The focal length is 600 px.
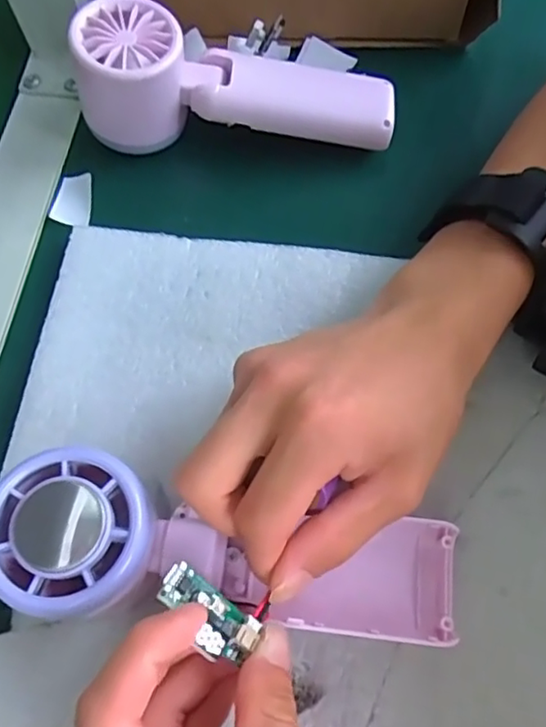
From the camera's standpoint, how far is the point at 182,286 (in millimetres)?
293

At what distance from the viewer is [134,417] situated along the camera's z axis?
270mm

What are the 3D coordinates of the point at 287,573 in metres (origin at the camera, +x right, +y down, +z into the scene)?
(0.005, 0.070, 0.199)

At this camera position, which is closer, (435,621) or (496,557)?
(435,621)

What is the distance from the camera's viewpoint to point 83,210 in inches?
12.61

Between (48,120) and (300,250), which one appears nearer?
(300,250)

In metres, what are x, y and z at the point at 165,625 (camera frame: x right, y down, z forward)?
(-0.031, 0.075, 0.171)

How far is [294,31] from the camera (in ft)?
1.157

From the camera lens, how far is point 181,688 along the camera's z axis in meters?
0.200

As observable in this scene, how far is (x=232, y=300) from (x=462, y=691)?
191 millimetres

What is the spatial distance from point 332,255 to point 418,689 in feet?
0.628

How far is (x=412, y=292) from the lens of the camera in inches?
9.45

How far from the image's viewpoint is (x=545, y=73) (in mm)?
351

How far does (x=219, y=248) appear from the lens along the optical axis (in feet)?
0.987

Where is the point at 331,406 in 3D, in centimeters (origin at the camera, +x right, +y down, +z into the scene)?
(1.8, 1.3, 18.5)

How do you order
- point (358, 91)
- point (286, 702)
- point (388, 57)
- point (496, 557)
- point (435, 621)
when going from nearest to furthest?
point (286, 702) → point (435, 621) → point (496, 557) → point (358, 91) → point (388, 57)

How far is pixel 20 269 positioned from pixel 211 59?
0.147m

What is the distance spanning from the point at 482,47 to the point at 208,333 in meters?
0.239

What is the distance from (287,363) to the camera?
0.200 m

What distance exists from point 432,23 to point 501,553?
294 millimetres

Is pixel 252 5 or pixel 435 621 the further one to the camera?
pixel 252 5

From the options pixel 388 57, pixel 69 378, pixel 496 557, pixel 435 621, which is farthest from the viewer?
pixel 388 57

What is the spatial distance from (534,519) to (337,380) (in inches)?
4.64
